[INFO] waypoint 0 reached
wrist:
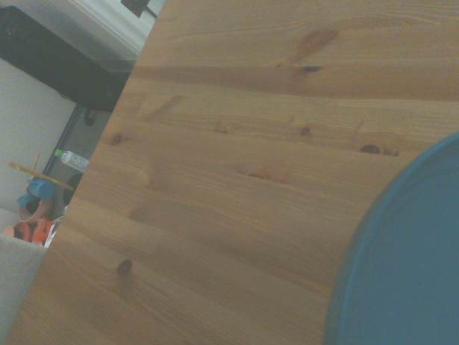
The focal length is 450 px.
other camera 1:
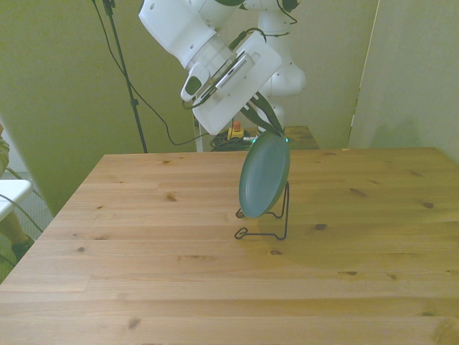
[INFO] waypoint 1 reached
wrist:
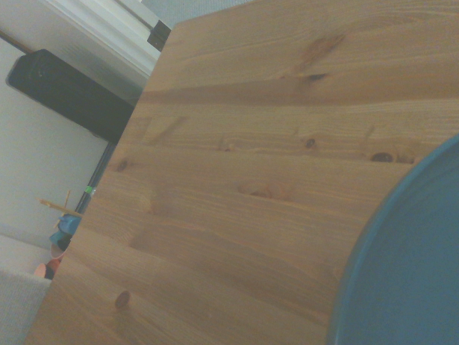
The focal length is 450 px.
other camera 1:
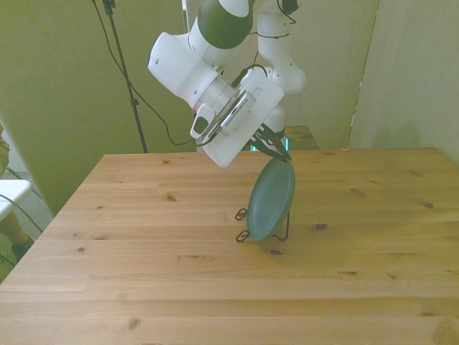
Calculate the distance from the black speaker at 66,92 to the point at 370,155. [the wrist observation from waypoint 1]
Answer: 195.1 cm.
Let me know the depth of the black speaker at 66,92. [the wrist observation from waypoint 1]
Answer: 209.3 cm.
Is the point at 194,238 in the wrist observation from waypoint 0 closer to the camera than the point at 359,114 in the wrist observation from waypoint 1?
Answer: No.
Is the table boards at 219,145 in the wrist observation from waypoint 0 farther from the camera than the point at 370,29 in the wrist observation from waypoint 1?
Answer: Yes.
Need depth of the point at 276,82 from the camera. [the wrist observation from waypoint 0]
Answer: 54.4 cm.
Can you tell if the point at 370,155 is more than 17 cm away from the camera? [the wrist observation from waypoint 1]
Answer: Yes.
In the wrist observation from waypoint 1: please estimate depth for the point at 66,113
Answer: 217.2 cm.
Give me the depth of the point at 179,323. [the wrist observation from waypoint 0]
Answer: 48.0 cm.
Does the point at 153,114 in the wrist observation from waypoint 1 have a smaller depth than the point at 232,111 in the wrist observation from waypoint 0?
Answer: No.
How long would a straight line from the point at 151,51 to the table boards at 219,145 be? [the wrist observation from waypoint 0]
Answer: 28.3 cm.
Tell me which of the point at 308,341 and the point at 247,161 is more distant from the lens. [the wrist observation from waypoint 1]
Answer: The point at 247,161.
